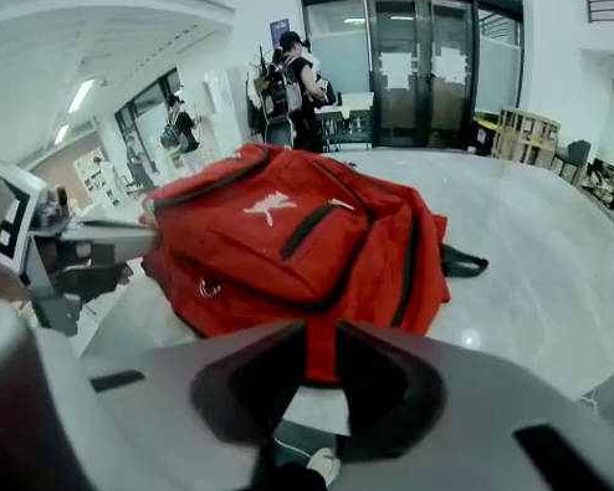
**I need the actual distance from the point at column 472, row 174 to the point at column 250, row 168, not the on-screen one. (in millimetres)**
About 542 millimetres apart.

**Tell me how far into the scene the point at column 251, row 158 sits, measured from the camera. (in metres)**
0.279 metres or so.

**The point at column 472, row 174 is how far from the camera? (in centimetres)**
About 37.2 centimetres from the camera.

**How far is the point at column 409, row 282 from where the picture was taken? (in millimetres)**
I'd estimate 190 millimetres.

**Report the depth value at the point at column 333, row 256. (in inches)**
Depth: 8.2 inches.

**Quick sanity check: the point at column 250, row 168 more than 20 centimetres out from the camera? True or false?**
true

